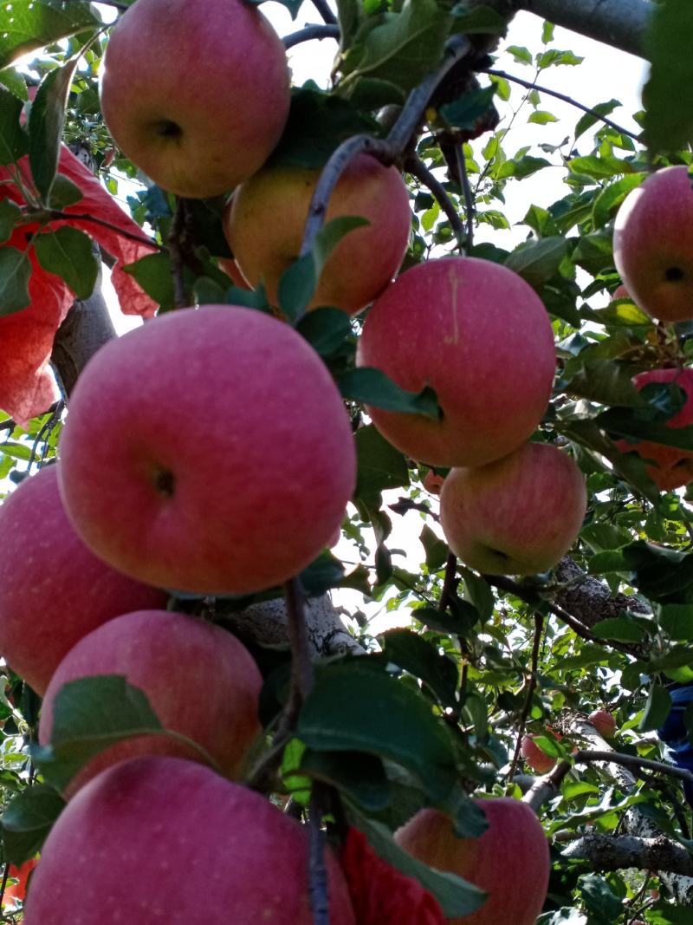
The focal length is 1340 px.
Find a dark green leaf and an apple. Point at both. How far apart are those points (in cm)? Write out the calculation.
Dark green leaf: pixel (386, 394), depth ≈ 45.8 cm
Apple: pixel (207, 452), depth ≈ 40.1 cm
Gap in the image plane ≈ 5.9 cm
Depth gap = 45.8 - 40.1 = 5.7 cm
Straight-line distance = √(gap in the image plane² + depth gap²) = √(5.9² + 5.7²) = 8.2 cm
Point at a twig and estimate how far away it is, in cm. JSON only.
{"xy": [528, 691], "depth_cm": 84.0}
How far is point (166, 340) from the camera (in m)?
0.410
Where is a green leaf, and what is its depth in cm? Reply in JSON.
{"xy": [378, 724], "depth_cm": 42.3}
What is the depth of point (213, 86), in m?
0.569
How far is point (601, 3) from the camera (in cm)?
67.3
